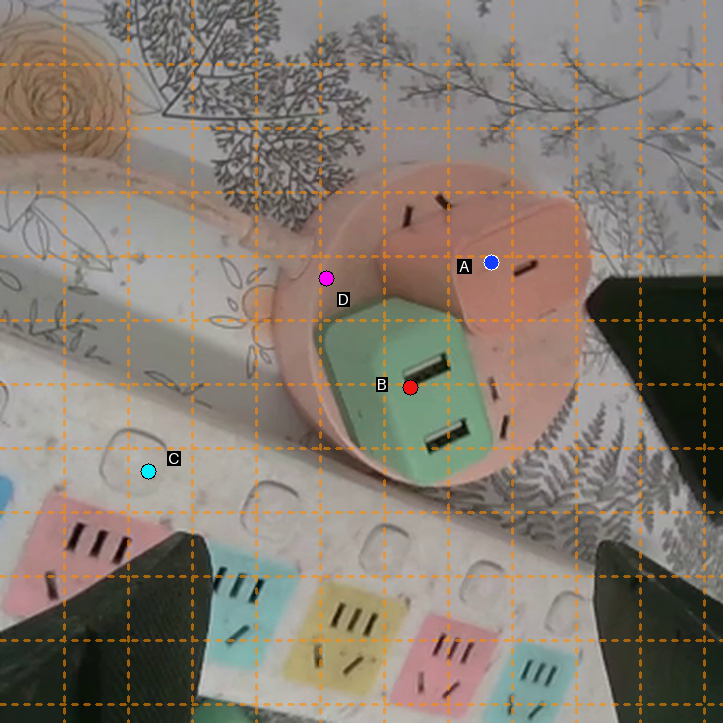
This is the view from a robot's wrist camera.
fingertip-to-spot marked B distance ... 6.1 cm
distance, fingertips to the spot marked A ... 9.0 cm
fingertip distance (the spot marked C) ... 9.7 cm
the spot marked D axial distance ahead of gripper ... 10.3 cm
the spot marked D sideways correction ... left by 2.1 cm
